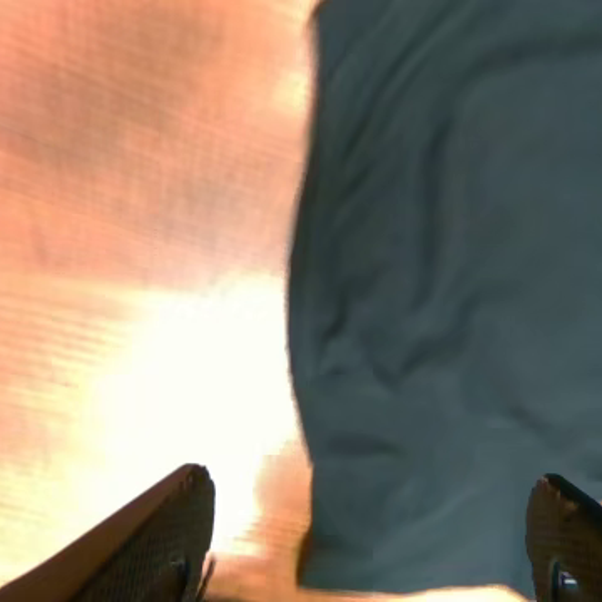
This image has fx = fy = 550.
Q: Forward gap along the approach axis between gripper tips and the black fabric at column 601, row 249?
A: 16.8 centimeters
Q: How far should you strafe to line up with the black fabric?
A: 10.7 centimeters to the right
